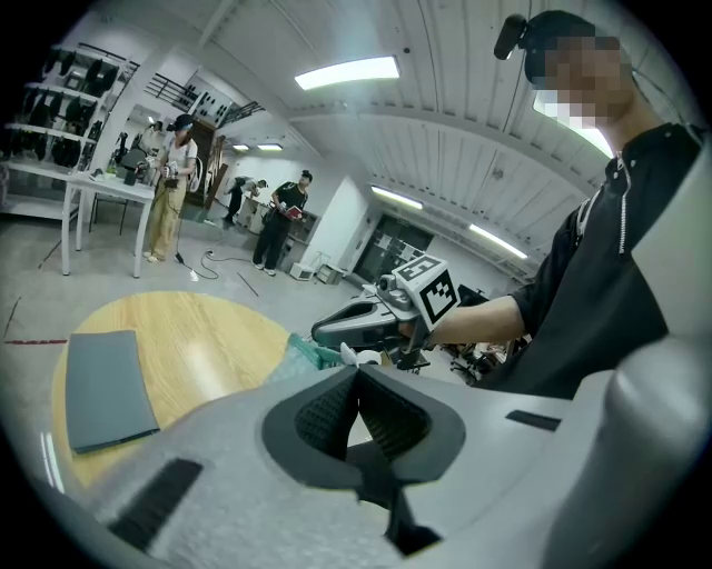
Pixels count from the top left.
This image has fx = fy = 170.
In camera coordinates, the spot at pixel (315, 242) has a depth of 3.54 metres.
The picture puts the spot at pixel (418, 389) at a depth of 0.07 metres.
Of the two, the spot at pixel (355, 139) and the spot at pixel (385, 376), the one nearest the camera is the spot at pixel (385, 376).
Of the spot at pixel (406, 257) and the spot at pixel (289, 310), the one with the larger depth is the spot at pixel (406, 257).
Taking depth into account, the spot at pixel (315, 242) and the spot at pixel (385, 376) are 3.68 metres apart.
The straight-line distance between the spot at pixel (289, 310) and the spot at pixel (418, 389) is 2.31 metres.
